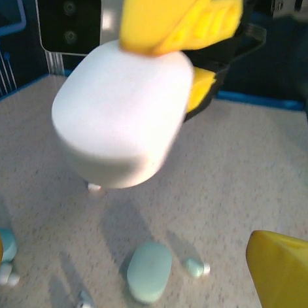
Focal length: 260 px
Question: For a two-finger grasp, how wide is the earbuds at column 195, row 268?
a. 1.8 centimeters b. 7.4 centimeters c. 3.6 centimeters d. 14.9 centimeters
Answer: a.

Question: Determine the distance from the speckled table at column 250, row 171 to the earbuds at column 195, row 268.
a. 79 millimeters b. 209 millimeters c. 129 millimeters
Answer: b.

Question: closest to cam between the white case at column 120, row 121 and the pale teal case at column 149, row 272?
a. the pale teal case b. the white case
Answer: b.

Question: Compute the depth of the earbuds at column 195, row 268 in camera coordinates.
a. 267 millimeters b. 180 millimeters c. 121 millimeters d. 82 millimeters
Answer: a.

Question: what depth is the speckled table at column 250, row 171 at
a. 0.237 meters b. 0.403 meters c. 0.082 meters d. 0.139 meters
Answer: b.

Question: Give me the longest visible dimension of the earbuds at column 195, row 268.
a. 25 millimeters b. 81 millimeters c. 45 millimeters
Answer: a.

